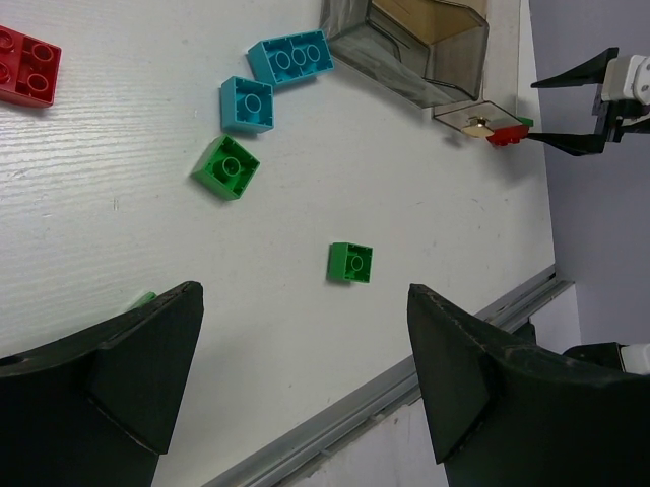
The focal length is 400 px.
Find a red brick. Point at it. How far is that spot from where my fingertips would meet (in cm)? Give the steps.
Where the fingertips would meet: pixel (302, 292), depth ≈ 14.9 cm
Red brick: pixel (26, 65), depth ≈ 20.3 cm
Ahead = object depth - fingertip depth = 20.3 - 14.9 = 5.4 cm
Right of the fingertips ≈ -14.4 cm
Down from the fingertips ≈ -11.0 cm
Total distance = √(ahead² + right² + down²) = √(5.4² + (-14.4)² + (-11.0)²) = 18.9 cm
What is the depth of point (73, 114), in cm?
22.9
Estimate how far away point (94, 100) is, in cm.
23.5
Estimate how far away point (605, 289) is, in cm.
67.2
